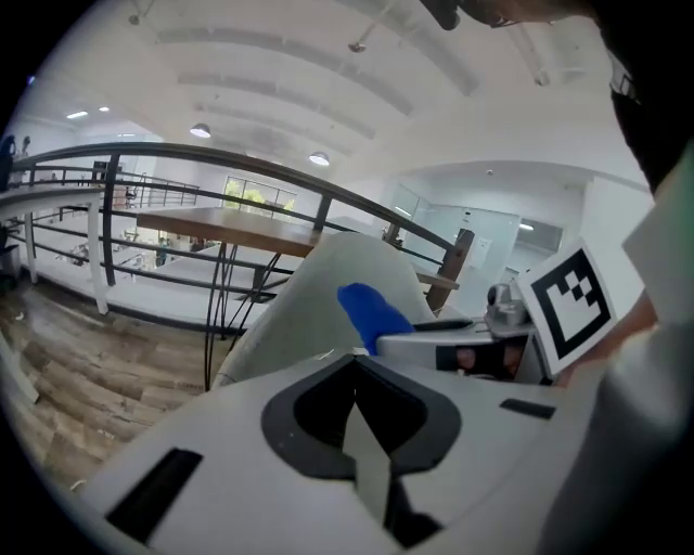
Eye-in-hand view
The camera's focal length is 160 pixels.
Compute the depth of point <479, 309> in camera coordinates.
2.8 m
What's the distance to point <348, 262> from the camera position?
0.3 m
Is point <394, 170> nearer to the point the photo was taken from than point <437, 223>?
Yes
